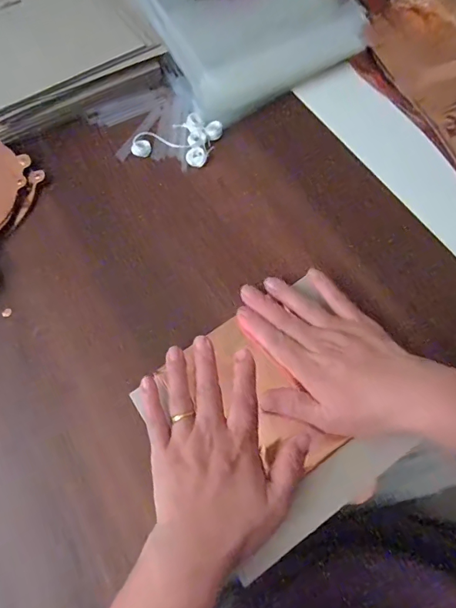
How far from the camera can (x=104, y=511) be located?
310 mm

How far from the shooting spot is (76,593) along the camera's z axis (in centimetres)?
29.0

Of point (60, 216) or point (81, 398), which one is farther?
point (60, 216)

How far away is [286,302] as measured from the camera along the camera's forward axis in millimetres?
356

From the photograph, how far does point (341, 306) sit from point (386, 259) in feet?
0.26

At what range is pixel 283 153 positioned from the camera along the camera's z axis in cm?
43.5

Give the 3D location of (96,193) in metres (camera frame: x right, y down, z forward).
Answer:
(-0.135, -0.113, 0.419)

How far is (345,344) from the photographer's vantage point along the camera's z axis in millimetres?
316

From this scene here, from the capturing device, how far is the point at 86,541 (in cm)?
30.4

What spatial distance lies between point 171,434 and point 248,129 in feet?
1.07

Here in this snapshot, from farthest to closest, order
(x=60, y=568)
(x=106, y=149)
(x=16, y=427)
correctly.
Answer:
(x=106, y=149), (x=16, y=427), (x=60, y=568)

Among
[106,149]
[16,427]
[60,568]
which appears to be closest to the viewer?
[60,568]

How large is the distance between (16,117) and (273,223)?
296 millimetres

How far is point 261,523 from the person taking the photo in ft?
0.90

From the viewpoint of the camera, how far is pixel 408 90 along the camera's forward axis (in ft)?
1.84

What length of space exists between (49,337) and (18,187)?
0.16 m

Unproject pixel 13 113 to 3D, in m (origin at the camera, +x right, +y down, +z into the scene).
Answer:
(-0.227, -0.202, 0.433)

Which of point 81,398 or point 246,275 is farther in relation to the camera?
point 246,275

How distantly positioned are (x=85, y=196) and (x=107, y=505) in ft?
0.95

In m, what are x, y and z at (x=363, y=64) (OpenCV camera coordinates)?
(0.157, -0.277, 0.472)

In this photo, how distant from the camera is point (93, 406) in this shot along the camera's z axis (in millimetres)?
342
